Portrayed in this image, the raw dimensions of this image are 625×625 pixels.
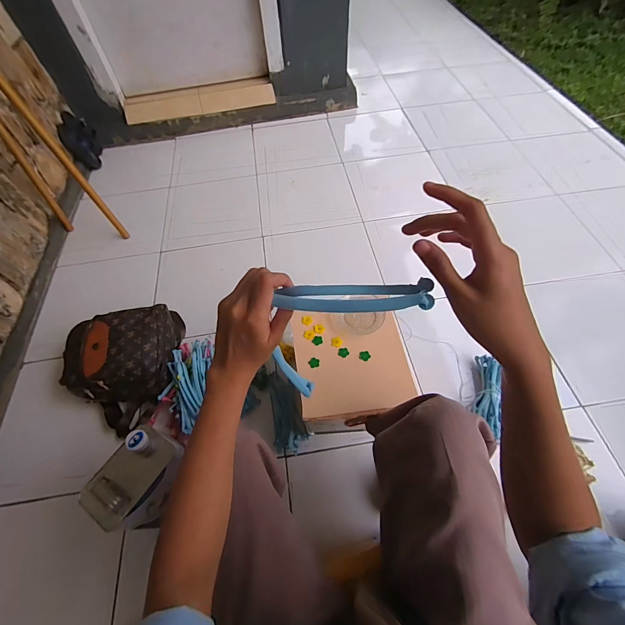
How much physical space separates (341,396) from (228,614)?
1.208 ft

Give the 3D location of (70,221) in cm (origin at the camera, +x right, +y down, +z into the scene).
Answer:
(-97.3, -36.5, 128.5)

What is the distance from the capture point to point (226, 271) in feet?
3.838

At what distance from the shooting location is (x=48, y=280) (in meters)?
1.108

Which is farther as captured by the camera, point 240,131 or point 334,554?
point 240,131

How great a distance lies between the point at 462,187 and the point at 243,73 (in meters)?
1.145

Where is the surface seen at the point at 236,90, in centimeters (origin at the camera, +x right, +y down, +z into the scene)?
(-36.6, -106.4, 153.6)

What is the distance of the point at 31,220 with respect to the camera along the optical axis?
111.5 centimetres

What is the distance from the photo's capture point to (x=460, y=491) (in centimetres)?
42.1

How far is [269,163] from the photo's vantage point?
1402 mm

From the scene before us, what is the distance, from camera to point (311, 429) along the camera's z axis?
83.8 cm

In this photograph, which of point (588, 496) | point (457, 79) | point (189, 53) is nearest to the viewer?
point (588, 496)

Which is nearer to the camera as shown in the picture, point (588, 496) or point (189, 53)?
point (588, 496)

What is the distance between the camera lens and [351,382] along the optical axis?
68.1 centimetres

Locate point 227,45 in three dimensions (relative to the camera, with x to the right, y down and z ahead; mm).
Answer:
(-386, -1200, 1436)

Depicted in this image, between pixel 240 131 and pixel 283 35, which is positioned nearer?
pixel 283 35

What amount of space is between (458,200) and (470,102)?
1.808 meters

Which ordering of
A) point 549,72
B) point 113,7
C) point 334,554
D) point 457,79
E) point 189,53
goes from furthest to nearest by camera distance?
1. point 549,72
2. point 457,79
3. point 189,53
4. point 113,7
5. point 334,554

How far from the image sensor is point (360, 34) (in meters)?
2.064

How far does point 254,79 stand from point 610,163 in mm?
1610

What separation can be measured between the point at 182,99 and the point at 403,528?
1.855m

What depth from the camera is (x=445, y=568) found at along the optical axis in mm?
405

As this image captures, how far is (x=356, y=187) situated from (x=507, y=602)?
1.275m
